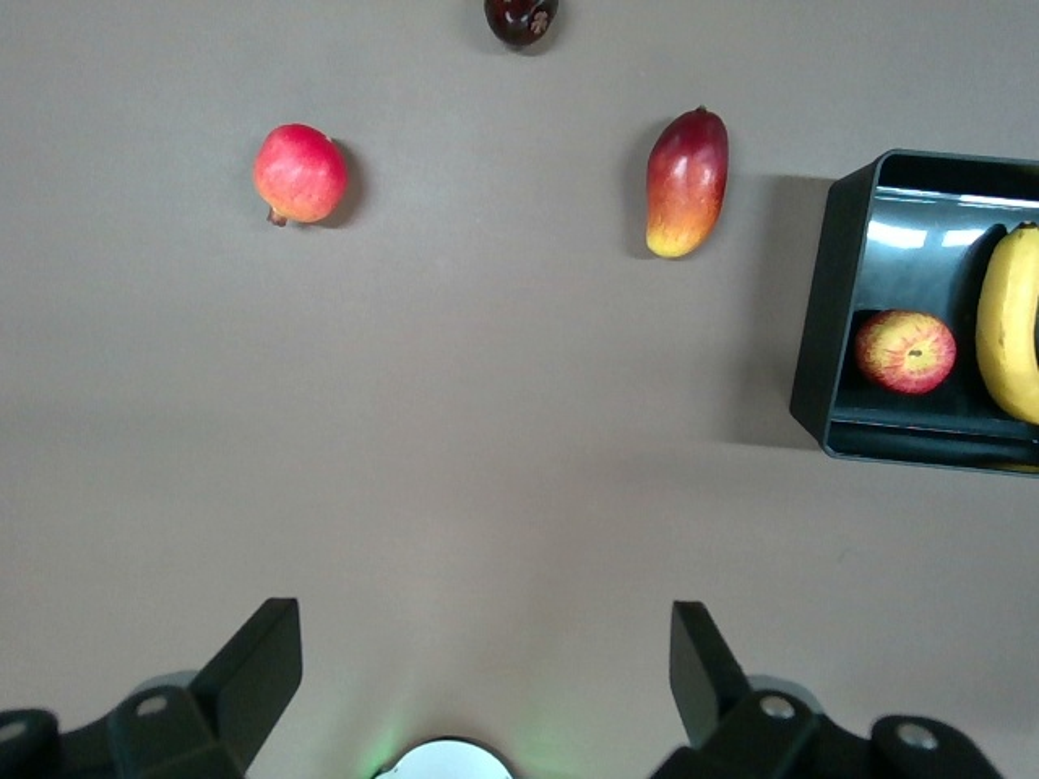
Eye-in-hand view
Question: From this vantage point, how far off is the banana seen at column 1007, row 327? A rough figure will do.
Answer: I'd estimate 55 centimetres.

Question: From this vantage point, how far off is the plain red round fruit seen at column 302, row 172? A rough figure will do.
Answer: I'd estimate 52 centimetres.

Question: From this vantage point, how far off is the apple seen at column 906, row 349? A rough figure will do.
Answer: I'd estimate 53 centimetres.

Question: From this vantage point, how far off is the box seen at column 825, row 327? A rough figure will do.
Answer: I'd estimate 54 centimetres.

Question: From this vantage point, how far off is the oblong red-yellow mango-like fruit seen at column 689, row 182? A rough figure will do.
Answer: I'd estimate 52 centimetres.

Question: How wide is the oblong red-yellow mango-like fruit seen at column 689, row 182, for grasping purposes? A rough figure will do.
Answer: 7 centimetres or so.

